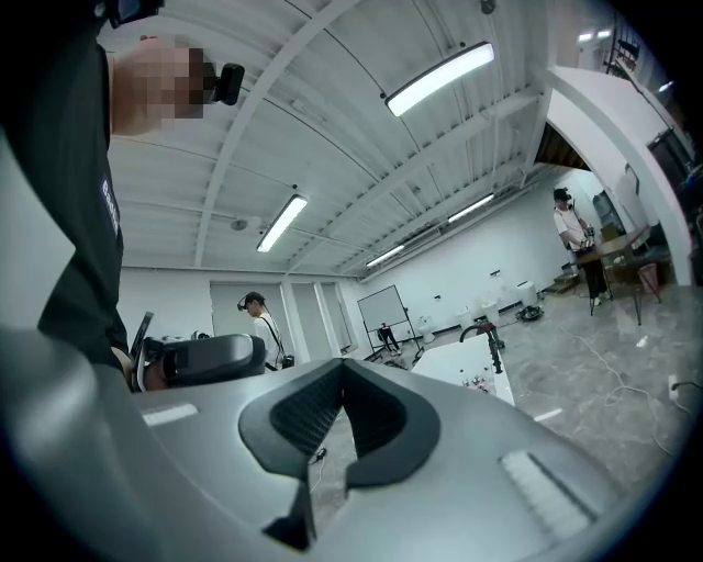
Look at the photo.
checking depth order, the spot at column 471, row 192 or the spot at column 323, row 314 nearer the camera?
spot at column 471, row 192
does the camera sit more than 7.6 m from the spot at column 490, row 276
No
distance from the spot at column 401, row 204 to the spot at column 305, row 244? [meters]
2.18
What is the distance between the camera and the spot at column 305, row 244? [meters]
3.49
Along the viewing direction, how far away is the spot at column 401, row 204? [meters]
3.16
